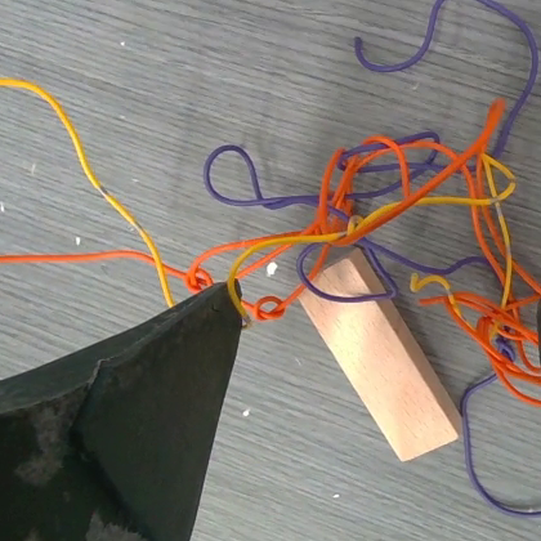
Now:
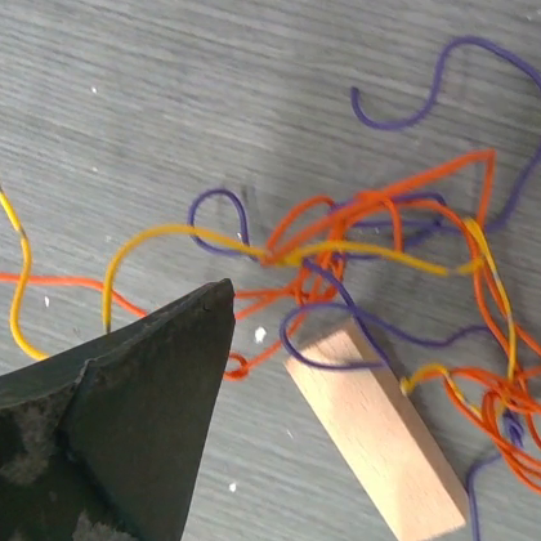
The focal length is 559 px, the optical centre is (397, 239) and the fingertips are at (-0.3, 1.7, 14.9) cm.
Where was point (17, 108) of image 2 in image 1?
[52, 62]
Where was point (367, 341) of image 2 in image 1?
[374, 273]
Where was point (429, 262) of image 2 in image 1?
[429, 199]
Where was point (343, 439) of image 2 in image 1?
[349, 366]
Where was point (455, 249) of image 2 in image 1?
[452, 186]
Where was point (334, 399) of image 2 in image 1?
[342, 329]
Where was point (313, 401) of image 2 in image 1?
[323, 330]
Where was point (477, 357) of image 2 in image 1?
[473, 287]
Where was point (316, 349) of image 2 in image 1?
[327, 282]
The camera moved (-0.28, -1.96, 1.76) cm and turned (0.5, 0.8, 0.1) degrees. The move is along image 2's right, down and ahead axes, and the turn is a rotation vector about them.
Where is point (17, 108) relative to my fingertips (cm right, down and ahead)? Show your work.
Match in image 1: (52, 62)
Lens distortion: small
Without the rotation = (52, 62) rotated by (-0.5, -0.8, -0.1) degrees = (42, 66)
Parallax in y = 66 − 108 = -42 px
Pixels from centre = 66 − 239 = -173 px
Depth = (focal length × move down − pixels from centre × move ahead) / parallax = (559 × (-1.96) − (-173) × 1.76) / (-42) = (-1095.64 − (-304.48)) / (-42) = -791.16 / (-42) = 18.8 cm
Right of the camera ≈ -13.0 cm
Down from the camera ≈ -4.5 cm
From the fingertips = (right, down, depth) − fingertips = (-13.0, -4.5, 18.8) − (-0.3, 1.7, 14.9) = (-12.7, -6.2, 3.9) cm
Between the fingers? no
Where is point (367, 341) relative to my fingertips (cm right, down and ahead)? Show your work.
Match in image 1: (374, 273)
Lens distortion: small
Without the rotation = (374, 273) rotated by (-0.5, -0.8, -0.1) degrees = (366, 278)
Parallax in y = 278 − 341 = -63 px
Pixels from centre = 278 − 239 = 39 px
Depth = (focal length × move down − pixels from centre × move ahead) / parallax = (559 × (-1.96) − 39 × 1.76) / (-63) = (-1095.64 − 68.64) / (-63) = -1164.28 / (-63) = 18.5 cm
Right of the camera = (x − centre x) × depth / focal length = (367 − 397) × 18.5 / 559 = -1.0 cm
Down from the camera = (y − centre y) × depth / focal length = (341 − 239) × 18.5 / 559 = 3.4 cm
From the fingertips = (right, down, depth) − fingertips = (-1.0, 3.4, 18.5) − (-0.3, 1.7, 14.9) = (-0.7, 1.7, 3.6) cm
Between the fingers? no
